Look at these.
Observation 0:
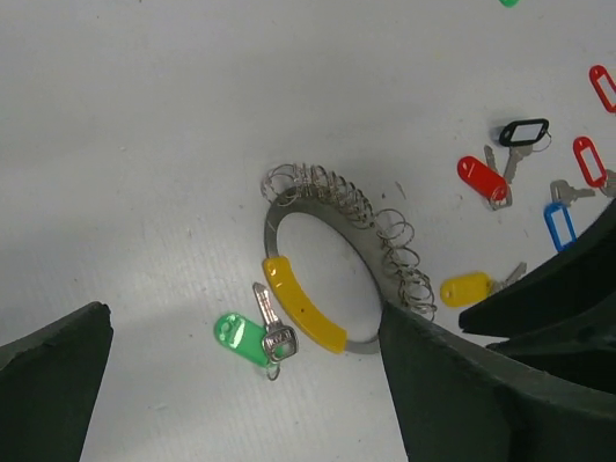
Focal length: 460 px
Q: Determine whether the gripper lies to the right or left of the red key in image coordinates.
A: left
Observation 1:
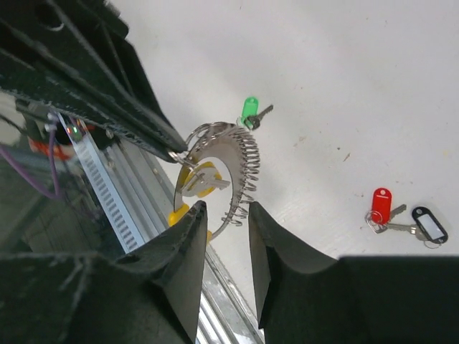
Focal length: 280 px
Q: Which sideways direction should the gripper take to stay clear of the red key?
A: left
